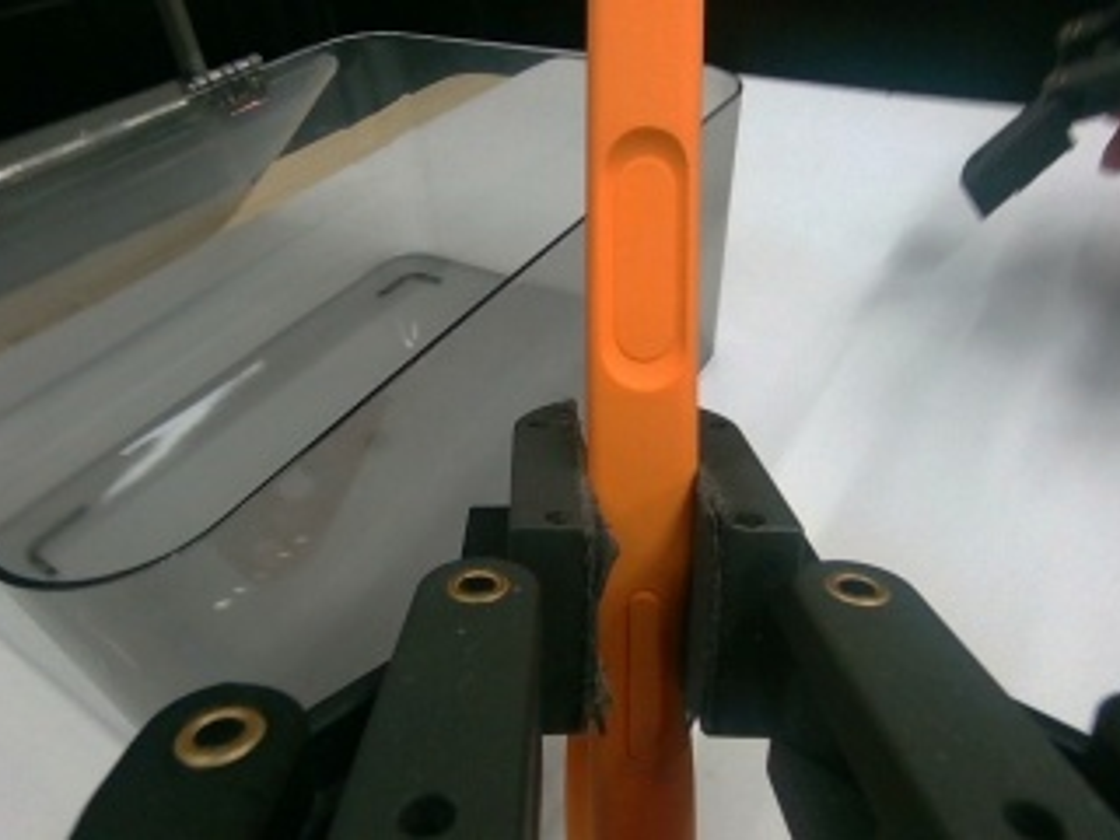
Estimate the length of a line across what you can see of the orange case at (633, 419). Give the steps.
True size ~ 1.2 cm
Endpoints: (591, 419), (696, 420)
Size in the image = sqrt((696 - 591)**2 + (420 - 419)**2) = 105 px
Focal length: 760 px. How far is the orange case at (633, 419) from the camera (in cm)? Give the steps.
Distance = focal length * true size / size in the image = 760 * 1.2 / 105 = 8.7 cm
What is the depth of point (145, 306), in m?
0.28
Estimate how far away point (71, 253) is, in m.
0.25
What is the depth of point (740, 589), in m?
0.08
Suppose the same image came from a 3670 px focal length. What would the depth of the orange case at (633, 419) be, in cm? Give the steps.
Distance = focal length * true size / size in the image = 3670 * 1.2 / 105 = 41.9 cm
